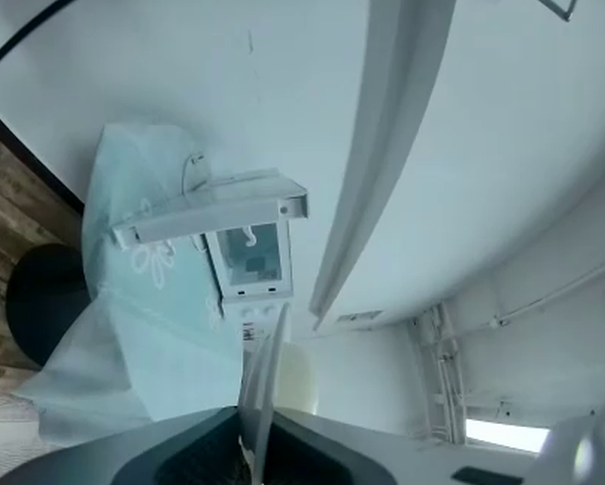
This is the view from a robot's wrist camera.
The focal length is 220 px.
Please tell me the depth of pixel 388,226 as seen from the camera. (in metres) Round it. That's 1.21 metres.
What's the z-distance of pixel 392,245 from the camera, in metres? Round it. 1.40 metres.
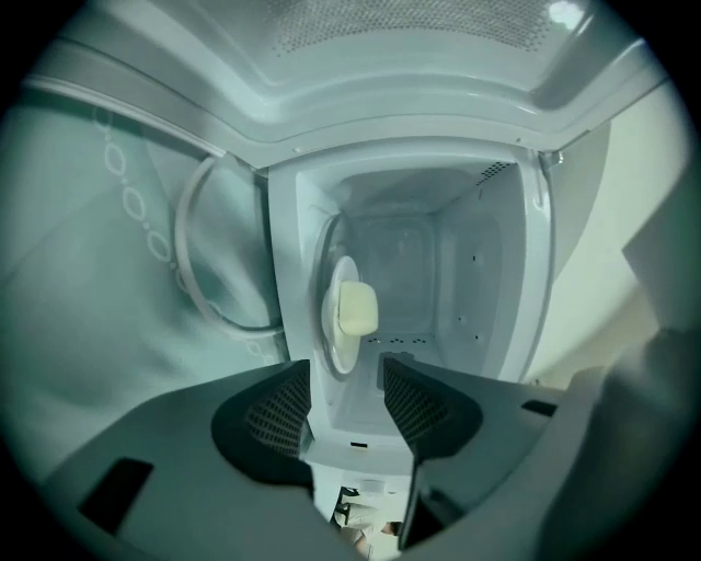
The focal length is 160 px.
Please tell me the depth of the dish at 330,333 as seen from the camera. (in metres) Round it. That's 0.15 metres.
What's the z-distance of pixel 300,293 from the camera, in metres? Round it. 0.14 metres.
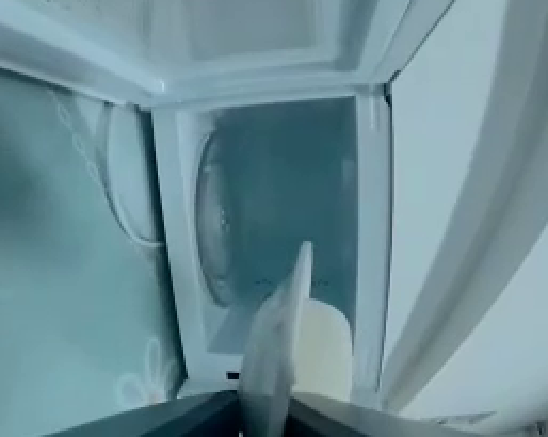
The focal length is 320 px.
Please tell me the depth of pixel 493,116 as seen from the camera. (in metres) Round it. That's 0.65 metres.
What's the z-distance of pixel 401,288 from the camera, in metres? Round it. 1.12 metres.
